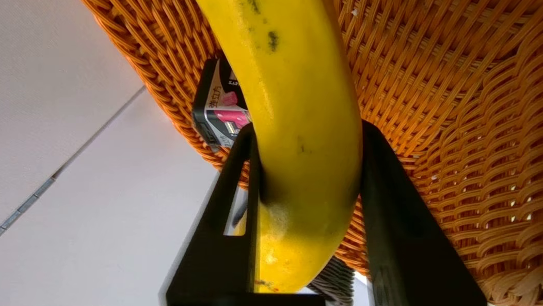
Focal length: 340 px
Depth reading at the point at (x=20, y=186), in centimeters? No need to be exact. about 19 cm
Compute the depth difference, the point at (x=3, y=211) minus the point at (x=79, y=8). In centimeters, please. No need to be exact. about 3 cm
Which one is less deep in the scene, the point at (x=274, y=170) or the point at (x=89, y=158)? the point at (x=274, y=170)
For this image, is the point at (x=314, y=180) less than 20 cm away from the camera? yes
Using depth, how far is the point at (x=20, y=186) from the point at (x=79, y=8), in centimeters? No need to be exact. about 10 cm
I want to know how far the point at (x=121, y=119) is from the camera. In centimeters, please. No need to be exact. about 21 cm
